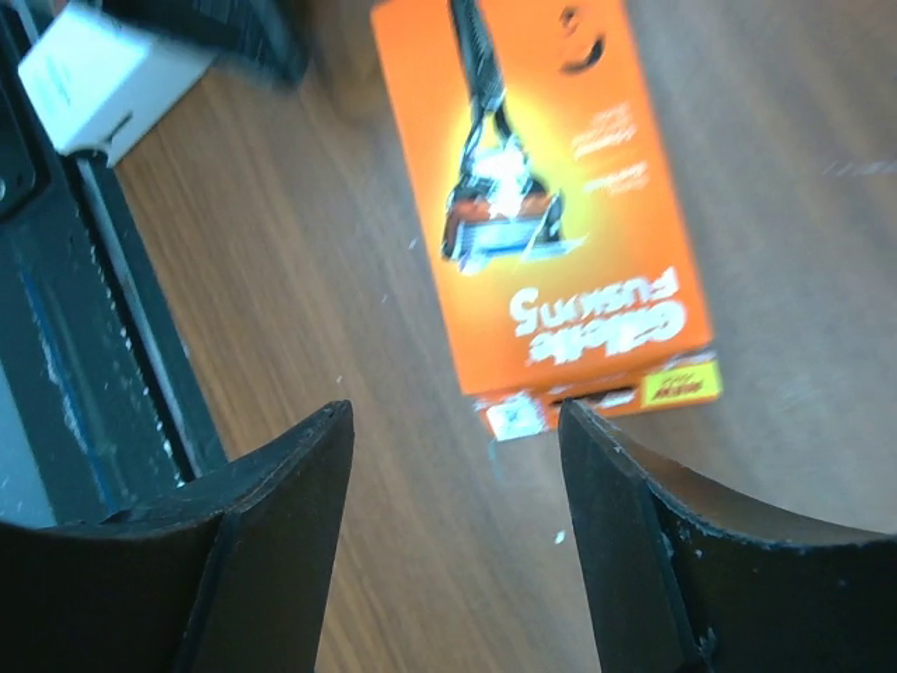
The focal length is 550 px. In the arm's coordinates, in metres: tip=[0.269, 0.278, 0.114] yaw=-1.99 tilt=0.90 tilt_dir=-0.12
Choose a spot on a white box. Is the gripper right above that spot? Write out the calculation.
White box: at (101, 77)
Going straight down, the gripper lands at: (523, 385)
Error right in the picture ≈ -0.222 m
Error up in the picture ≈ 0.153 m
Picture right, in the arm's axes = (cos(yaw), sin(yaw)) = (cos(-1.99), sin(-1.99)) = (-0.407, -0.913)
Picture up, in the arm's axes = (-sin(yaw), cos(yaw)) = (0.913, -0.407)
Move = error right × picture right + error up × picture up = -0.222 × (-0.407, -0.913) + 0.153 × (0.913, -0.407) = (0.230, 0.140) m
New position = tip + move = (0.269, 0.278) + (0.230, 0.140) = (0.499, 0.418) m
Length of the move = √(0.230² + 0.140²) = 0.269 m
Lined up (within 0.02 m)? 0.269 ≥ 0.02, so no
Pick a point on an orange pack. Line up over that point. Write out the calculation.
Orange pack: at (571, 297)
Going straight down, the gripper lands at: (523, 385)
Error right in the picture ≈ 0.019 m
Error up in the picture ≈ 0.035 m
Picture right, in the arm's axes = (cos(yaw), sin(yaw)) = (cos(-1.99), sin(-1.99)) = (-0.407, -0.913)
Picture up, in the arm's axes = (-sin(yaw), cos(yaw)) = (0.913, -0.407)
Move = error right × picture right + error up × picture up = 0.019 × (-0.407, -0.913) + 0.035 × (0.913, -0.407) = (0.024, -0.032) m
New position = tip + move = (0.269, 0.278) + (0.024, -0.032) = (0.293, 0.246) m
Length of the move = √(0.024² + (-0.032)²) = 0.040 m
Lined up before the move (within 0.02 m)? 0.040 ≥ 0.02, so no
